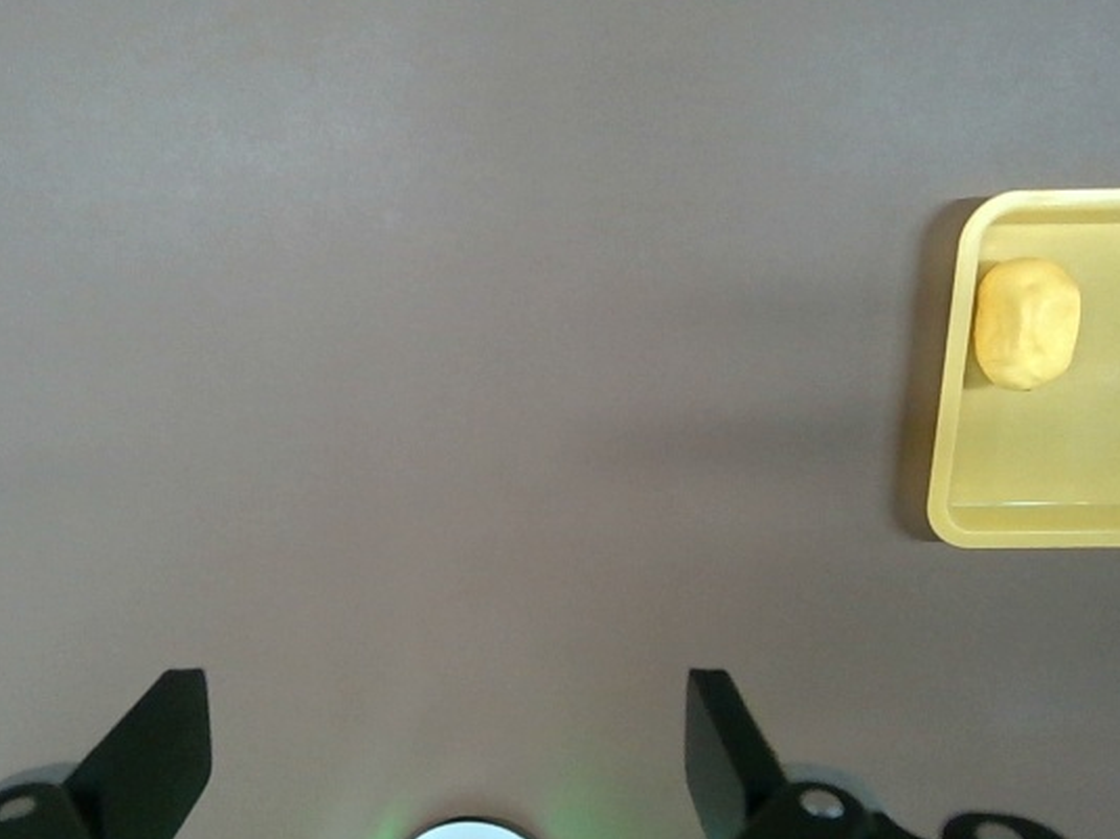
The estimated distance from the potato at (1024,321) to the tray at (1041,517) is 174 millimeters.
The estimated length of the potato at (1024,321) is 92 millimeters.
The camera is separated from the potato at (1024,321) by 551 millimeters.
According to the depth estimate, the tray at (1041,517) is 626 millimeters from the camera.
